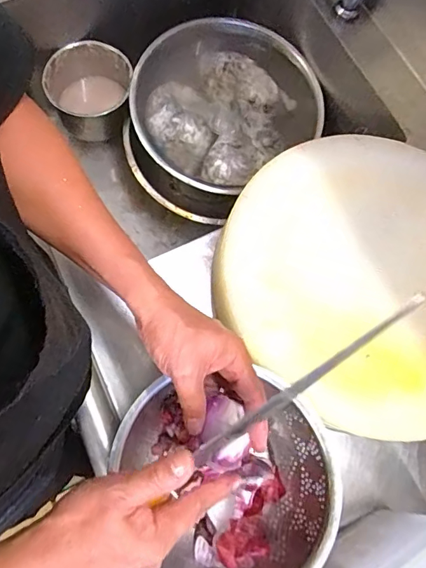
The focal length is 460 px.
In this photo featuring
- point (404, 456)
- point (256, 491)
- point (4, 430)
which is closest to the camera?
point (4, 430)

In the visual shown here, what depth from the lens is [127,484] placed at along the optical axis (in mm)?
347

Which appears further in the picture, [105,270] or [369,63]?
[369,63]

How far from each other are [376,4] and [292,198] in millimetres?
417

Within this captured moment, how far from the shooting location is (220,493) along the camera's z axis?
388 mm

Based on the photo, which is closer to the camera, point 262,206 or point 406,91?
point 262,206

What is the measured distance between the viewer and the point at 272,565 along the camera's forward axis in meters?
0.52

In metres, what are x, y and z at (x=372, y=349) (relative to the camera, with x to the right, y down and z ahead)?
(0.176, 0.069, 0.554)

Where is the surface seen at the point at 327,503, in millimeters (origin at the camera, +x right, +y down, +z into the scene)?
(111, 217, 514)

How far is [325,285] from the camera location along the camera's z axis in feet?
1.85

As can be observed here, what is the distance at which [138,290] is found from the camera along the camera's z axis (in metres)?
0.39

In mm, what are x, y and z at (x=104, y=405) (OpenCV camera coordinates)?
(-133, 141, 557)

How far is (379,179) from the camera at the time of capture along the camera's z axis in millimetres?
590

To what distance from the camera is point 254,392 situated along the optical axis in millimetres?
405

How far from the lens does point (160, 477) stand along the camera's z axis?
350 mm

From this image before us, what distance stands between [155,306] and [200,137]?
0.48m

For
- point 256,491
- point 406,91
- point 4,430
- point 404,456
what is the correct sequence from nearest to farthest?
point 4,430, point 256,491, point 404,456, point 406,91

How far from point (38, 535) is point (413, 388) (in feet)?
1.34

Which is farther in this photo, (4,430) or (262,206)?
(262,206)

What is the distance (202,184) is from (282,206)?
9.49 inches

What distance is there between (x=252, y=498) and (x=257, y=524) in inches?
1.87

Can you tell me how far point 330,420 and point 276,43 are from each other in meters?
0.66

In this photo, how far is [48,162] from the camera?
14.46 inches
